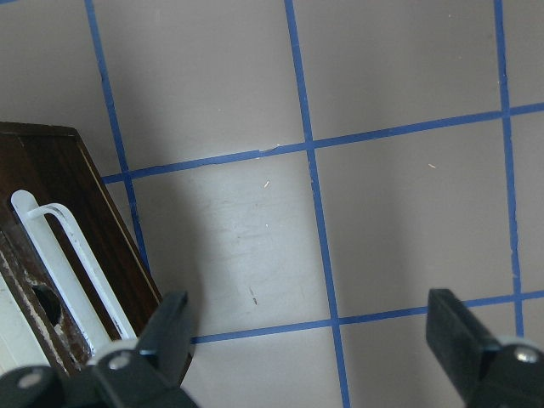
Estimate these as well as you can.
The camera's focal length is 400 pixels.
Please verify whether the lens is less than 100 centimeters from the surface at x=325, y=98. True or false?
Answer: True.
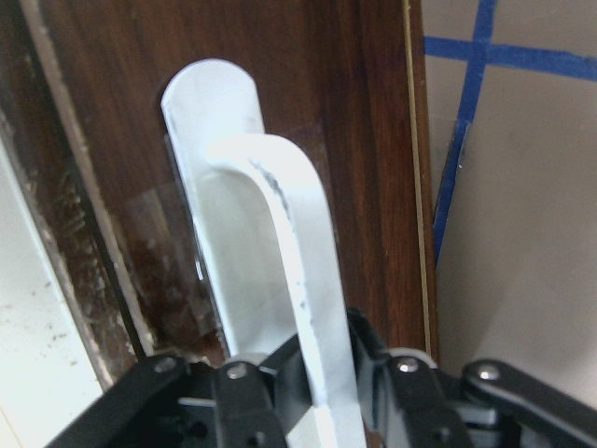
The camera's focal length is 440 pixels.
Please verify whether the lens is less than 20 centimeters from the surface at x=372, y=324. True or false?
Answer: True.
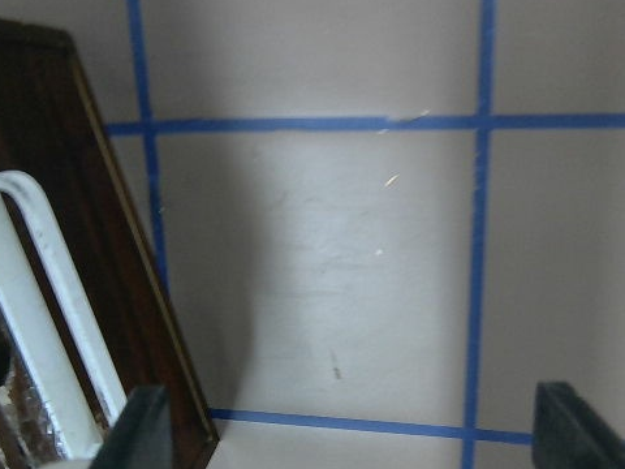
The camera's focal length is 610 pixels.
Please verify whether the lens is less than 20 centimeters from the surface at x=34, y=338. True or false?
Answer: False.
